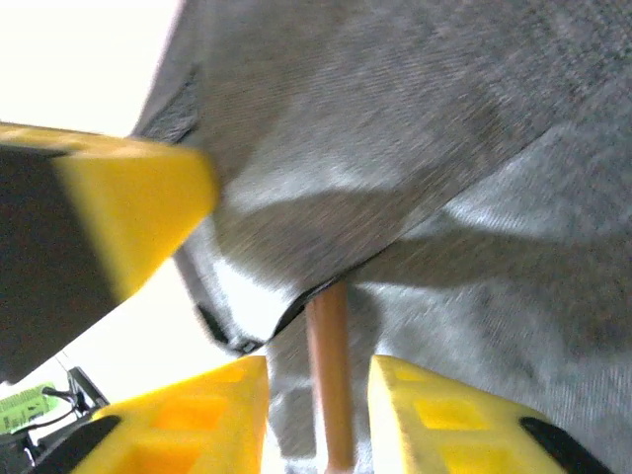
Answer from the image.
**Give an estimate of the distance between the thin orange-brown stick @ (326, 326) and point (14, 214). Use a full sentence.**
The direct distance between the thin orange-brown stick @ (326, 326) and point (14, 214) works out to 77 mm.

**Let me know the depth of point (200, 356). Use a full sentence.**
The distance from the camera to point (200, 356) is 291 mm.

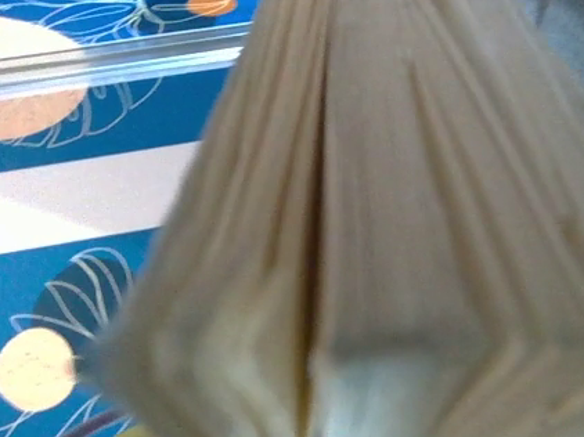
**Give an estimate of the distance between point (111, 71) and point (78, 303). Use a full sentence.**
The direct distance between point (111, 71) and point (78, 303) works out to 308 mm.

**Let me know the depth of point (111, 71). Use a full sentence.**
The distance from the camera to point (111, 71) is 745 mm.

